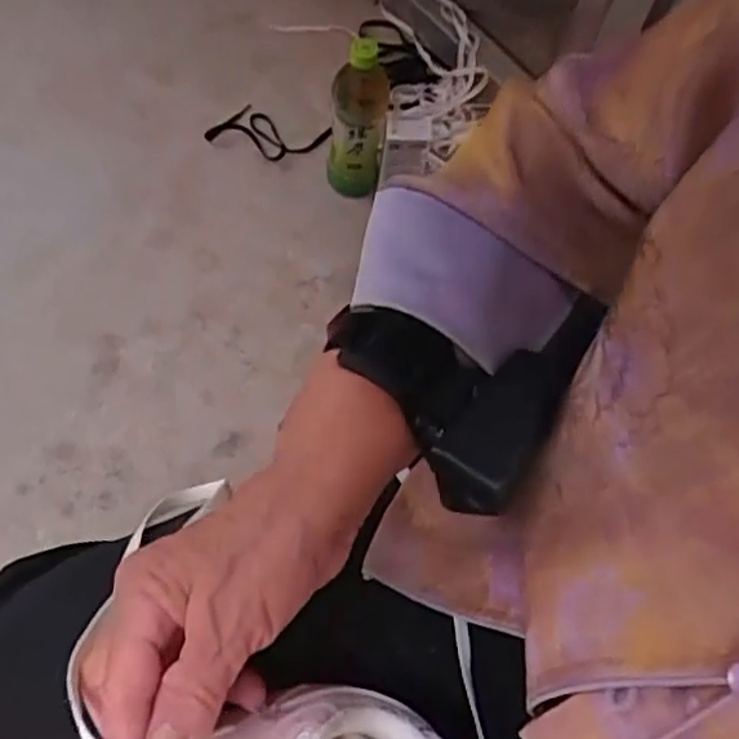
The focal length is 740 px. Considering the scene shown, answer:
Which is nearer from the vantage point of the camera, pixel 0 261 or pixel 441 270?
pixel 441 270

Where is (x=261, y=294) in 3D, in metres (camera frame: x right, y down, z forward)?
(-0.135, -0.093, 0.919)

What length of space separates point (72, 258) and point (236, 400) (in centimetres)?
33.3

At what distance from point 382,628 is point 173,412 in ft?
1.89

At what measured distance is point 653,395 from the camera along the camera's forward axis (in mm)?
249

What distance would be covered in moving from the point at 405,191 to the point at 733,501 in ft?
0.59

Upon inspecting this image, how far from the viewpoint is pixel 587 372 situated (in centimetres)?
28.9

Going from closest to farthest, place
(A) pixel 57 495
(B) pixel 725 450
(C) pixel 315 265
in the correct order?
(B) pixel 725 450 → (A) pixel 57 495 → (C) pixel 315 265

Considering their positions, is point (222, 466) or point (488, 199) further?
point (222, 466)

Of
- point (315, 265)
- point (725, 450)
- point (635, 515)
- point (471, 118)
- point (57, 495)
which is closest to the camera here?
point (725, 450)

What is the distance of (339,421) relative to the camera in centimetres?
28.4

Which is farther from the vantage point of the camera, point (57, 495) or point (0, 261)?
point (0, 261)

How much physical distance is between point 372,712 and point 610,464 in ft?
0.46

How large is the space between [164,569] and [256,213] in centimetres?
84.2

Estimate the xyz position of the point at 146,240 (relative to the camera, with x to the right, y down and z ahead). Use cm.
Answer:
(-29.5, -17.1, 97.1)

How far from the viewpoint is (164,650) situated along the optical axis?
0.27 meters

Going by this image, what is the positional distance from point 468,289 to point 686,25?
0.12 metres

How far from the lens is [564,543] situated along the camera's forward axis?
0.939ft

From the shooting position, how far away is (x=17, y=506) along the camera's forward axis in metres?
0.79

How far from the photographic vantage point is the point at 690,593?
0.741 feet

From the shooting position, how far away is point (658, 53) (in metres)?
0.28

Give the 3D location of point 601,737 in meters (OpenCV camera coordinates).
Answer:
(0.071, 0.112, 0.231)

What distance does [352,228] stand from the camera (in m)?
1.02
